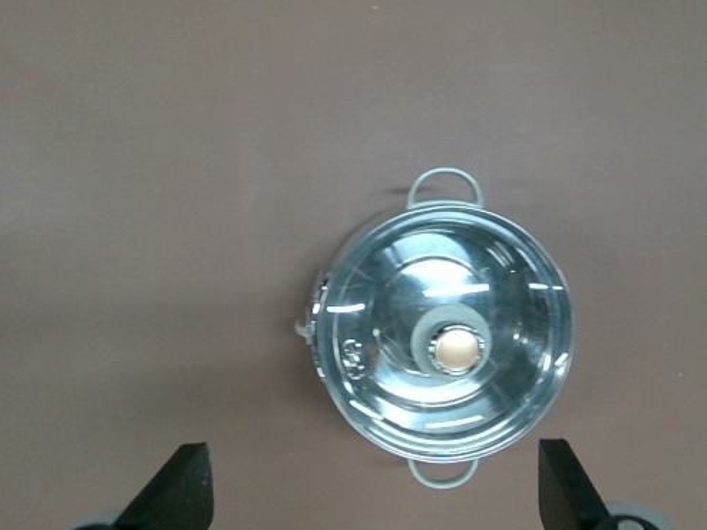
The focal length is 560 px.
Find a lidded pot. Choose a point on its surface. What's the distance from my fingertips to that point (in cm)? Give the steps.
Where the fingertips would meet: pixel (375, 450), depth ≈ 16.4 cm
Lidded pot: pixel (442, 343), depth ≈ 47.2 cm
Ahead = object depth − fingertip depth = 47.2 − 16.4 = 30.8 cm
Right of the fingertips ≈ 3.6 cm
Down from the fingertips ≈ 2.1 cm
Straight-line distance = √(ahead² + right² + down²) = √(30.8² + 3.6² + 2.1²) = 31.1 cm
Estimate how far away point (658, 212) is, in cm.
66.5
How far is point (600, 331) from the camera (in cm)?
66.6
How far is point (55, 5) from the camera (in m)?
0.590
